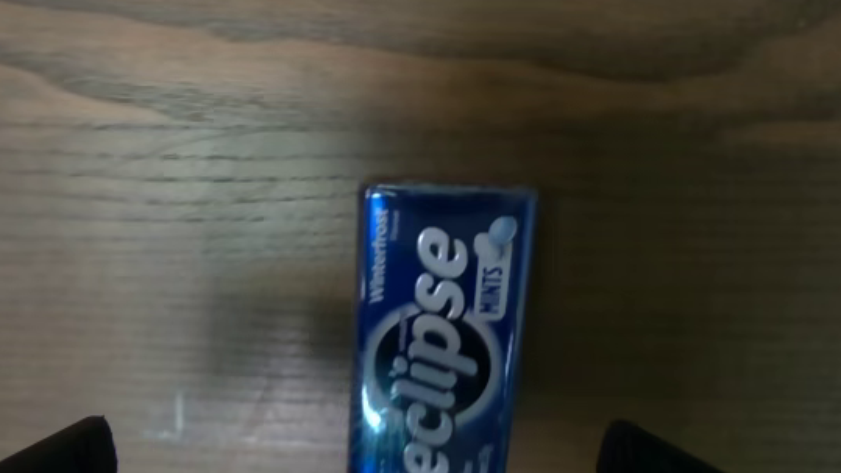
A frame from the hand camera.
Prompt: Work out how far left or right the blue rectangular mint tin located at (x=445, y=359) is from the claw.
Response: 1.9 cm to the right

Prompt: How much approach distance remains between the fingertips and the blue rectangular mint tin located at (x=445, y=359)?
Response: Approx. 2.2 cm

